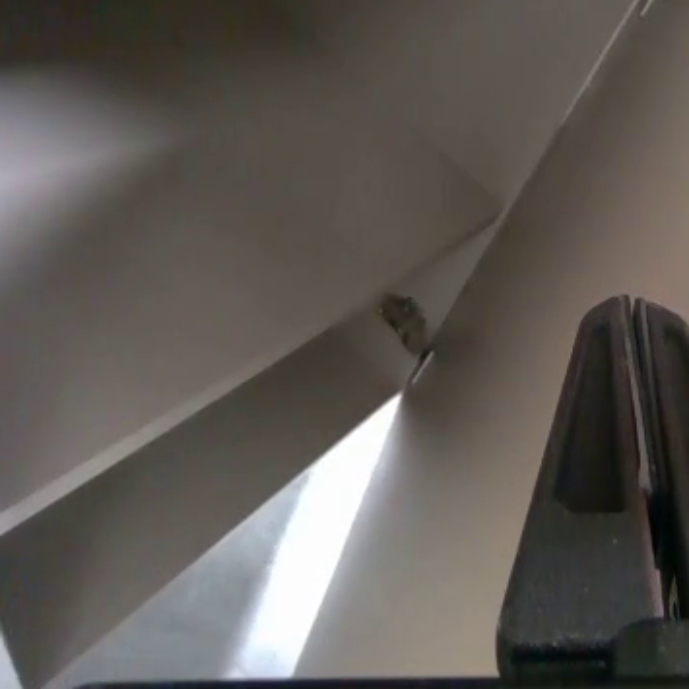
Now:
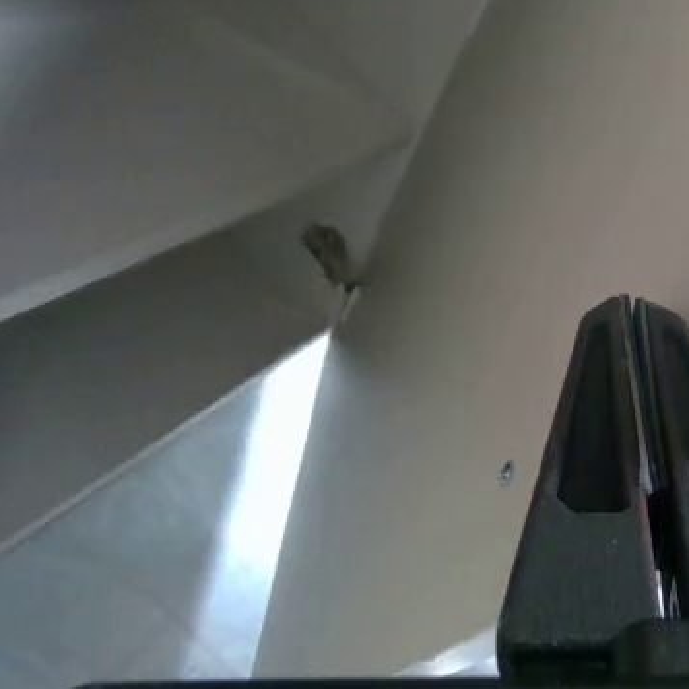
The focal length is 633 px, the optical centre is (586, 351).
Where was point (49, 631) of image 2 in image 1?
out of view
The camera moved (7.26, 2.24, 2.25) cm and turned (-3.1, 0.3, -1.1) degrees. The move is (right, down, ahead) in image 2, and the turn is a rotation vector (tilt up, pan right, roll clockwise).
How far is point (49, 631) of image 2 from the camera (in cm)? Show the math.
Same point in image 1: out of view, so can't triangulate
Depth by eye ≈ 50.6 cm
